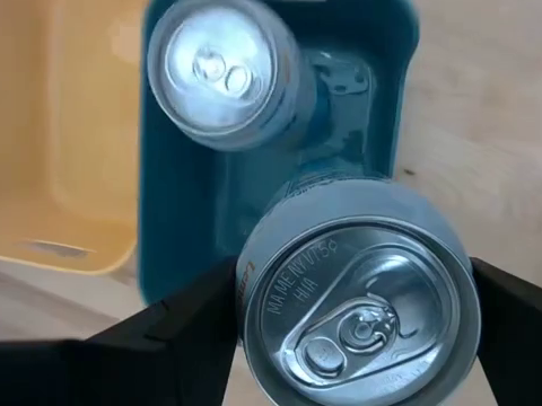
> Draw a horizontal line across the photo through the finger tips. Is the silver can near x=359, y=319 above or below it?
below
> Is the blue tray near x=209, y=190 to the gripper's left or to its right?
left
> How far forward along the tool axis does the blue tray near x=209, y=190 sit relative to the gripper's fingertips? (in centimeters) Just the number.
14.3
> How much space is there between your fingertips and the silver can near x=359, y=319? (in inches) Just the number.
1.1
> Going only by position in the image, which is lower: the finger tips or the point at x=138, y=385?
the point at x=138, y=385
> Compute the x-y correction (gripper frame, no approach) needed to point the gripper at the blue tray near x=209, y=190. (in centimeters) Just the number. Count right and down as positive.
(-8.6, 2.2)
